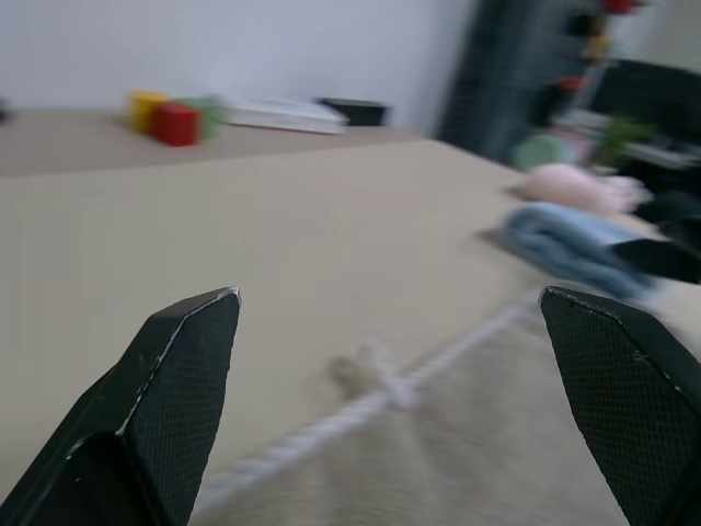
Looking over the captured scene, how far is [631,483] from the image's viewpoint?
6.8 centimetres

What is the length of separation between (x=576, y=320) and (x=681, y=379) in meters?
0.025

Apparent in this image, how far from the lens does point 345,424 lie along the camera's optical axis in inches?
7.34

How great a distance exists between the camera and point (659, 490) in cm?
6.3

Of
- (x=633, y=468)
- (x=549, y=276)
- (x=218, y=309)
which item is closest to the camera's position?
(x=633, y=468)

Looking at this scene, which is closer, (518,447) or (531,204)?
(518,447)

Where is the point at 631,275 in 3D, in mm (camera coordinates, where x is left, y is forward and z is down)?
(-251, 381, 10)

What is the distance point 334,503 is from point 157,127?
459mm

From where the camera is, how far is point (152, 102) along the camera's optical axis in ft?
1.573

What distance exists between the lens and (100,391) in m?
0.061

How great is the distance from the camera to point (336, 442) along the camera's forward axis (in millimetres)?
178

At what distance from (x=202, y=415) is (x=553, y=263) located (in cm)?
40.3

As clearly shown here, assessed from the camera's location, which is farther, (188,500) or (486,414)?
(486,414)

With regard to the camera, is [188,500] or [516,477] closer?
[188,500]

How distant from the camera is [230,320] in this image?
9.6 cm

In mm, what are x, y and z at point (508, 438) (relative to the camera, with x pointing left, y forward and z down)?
(-75, 204, 83)

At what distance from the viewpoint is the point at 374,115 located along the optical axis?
0.826 m

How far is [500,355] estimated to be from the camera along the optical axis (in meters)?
0.265

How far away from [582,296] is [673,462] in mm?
35

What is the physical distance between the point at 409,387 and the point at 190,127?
411 millimetres

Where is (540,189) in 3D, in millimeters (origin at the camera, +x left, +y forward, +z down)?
(-276, 625, -111)

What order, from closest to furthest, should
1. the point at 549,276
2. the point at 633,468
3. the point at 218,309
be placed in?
the point at 633,468 → the point at 218,309 → the point at 549,276

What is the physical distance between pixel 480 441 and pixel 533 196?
0.520 meters
